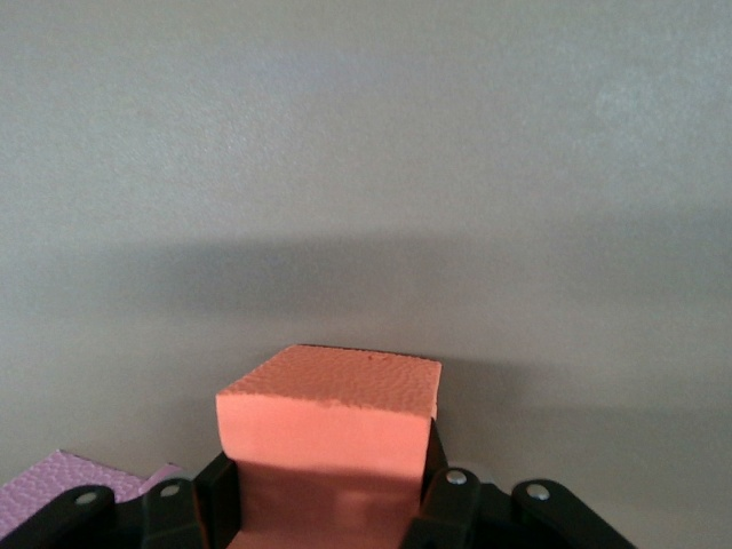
1. What is the distance between the camera and the spot at pixel x=364, y=453?
Approximately 11.0 centimeters.
2. Compute the depth of the spot at pixel x=259, y=151 in camera coordinates.
I'd estimate 16.8 centimeters.
3. Give me the range from the camera to the spot at pixel x=97, y=26.
Close to 17.2 centimeters.
4. How far is the spot at pixel x=365, y=446 from where the picture was taken?
About 10.9 centimeters.
